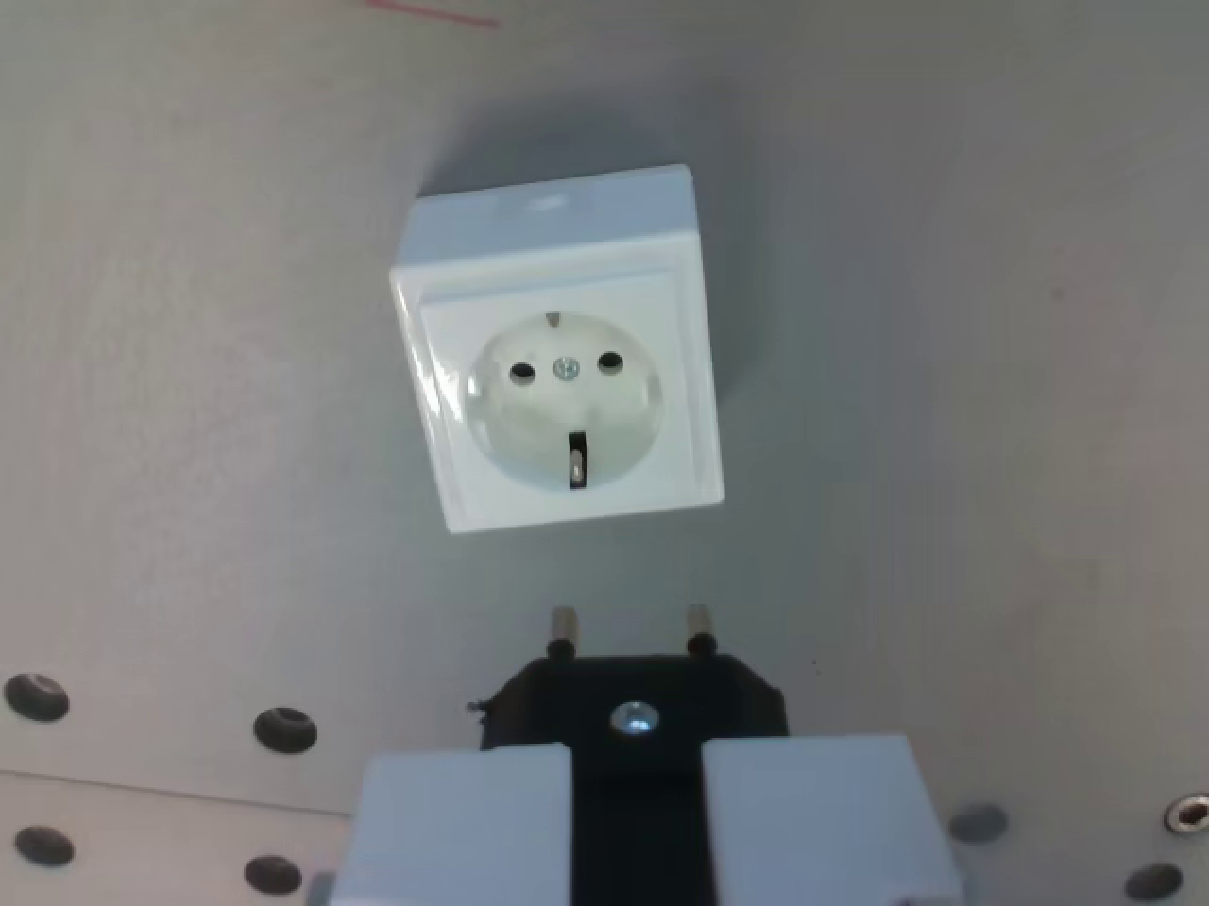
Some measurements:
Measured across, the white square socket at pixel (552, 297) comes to 59 mm.
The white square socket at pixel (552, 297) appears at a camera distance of 221 mm.
